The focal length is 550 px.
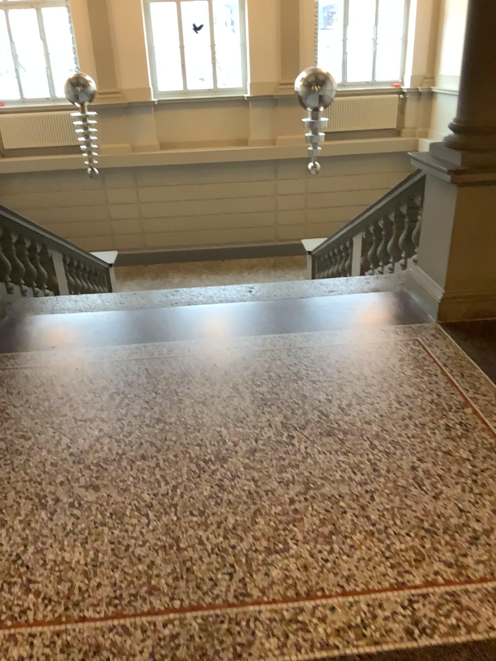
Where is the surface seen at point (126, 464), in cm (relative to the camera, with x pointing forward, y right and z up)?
(225, -49, -58)

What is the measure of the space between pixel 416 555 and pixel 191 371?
151cm

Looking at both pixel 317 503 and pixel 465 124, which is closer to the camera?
pixel 317 503

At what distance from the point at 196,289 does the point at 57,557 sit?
8.15 ft

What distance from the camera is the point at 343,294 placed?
3840mm

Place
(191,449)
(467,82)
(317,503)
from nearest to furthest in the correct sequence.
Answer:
(317,503) < (191,449) < (467,82)

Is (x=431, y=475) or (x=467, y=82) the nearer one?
(x=431, y=475)

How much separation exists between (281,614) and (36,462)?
48.4 inches

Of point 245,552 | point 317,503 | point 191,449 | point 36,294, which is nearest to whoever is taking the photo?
point 245,552

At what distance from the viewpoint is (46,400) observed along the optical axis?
273 cm

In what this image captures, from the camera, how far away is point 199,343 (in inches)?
127

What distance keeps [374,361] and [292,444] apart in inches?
34.0

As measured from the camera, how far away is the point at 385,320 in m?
3.44

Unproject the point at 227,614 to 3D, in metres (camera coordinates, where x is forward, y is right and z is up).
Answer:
(1.61, -0.06, -0.86)

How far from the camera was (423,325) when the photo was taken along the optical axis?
335 cm

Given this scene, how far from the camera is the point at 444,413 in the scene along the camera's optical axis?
249 cm

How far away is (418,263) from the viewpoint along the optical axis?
413 centimetres

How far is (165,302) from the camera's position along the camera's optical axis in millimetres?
3846

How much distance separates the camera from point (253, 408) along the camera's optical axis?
259 centimetres

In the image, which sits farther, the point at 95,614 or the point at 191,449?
the point at 191,449

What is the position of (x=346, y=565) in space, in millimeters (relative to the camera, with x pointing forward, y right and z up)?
(1754, 317, -774)

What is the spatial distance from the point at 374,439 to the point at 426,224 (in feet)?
7.21

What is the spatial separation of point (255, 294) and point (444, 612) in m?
2.61
